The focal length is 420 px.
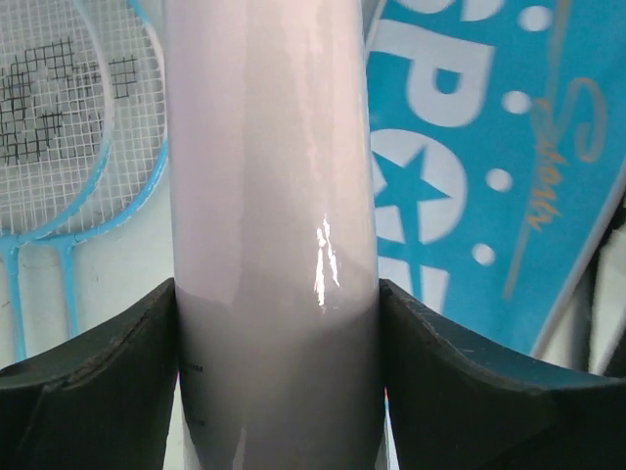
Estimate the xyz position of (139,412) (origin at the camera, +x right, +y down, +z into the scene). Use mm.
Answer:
(-39, 40, 92)

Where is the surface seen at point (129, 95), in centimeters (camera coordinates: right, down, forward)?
(-15.3, -11.6, 34.0)

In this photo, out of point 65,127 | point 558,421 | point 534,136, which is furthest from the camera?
point 534,136

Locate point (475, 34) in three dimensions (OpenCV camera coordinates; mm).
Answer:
(135, -167, 358)

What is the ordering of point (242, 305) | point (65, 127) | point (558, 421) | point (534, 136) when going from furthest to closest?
point (534, 136)
point (65, 127)
point (242, 305)
point (558, 421)

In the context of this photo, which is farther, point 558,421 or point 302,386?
point 302,386

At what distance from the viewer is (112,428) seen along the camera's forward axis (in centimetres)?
7.8

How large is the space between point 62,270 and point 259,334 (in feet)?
0.958

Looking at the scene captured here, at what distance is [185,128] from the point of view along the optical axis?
0.118 meters

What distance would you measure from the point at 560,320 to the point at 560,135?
15.5 centimetres

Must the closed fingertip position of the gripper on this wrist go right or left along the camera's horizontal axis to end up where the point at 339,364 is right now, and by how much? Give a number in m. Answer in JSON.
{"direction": "right", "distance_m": 0.018}

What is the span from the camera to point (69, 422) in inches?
2.46

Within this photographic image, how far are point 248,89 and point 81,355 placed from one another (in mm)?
76

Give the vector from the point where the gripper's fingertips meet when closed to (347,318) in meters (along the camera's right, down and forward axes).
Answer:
(0.021, 0.005, -0.032)

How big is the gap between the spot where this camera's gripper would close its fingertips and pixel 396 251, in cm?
21.0

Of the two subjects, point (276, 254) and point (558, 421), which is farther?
point (276, 254)

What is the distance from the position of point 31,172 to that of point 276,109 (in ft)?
1.011

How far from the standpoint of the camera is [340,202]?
0.117 m

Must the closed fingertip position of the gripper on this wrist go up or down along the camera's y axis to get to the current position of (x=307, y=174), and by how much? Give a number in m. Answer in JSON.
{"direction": "up", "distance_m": 0.034}

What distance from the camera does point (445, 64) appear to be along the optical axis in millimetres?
355

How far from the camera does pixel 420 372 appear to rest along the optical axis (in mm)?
98

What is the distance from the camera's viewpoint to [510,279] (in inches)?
13.81

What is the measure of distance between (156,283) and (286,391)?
25.8cm

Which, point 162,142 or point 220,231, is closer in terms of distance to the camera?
point 220,231

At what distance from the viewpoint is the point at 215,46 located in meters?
0.113

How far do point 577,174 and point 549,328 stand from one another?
127mm

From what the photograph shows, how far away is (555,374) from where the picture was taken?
69 mm
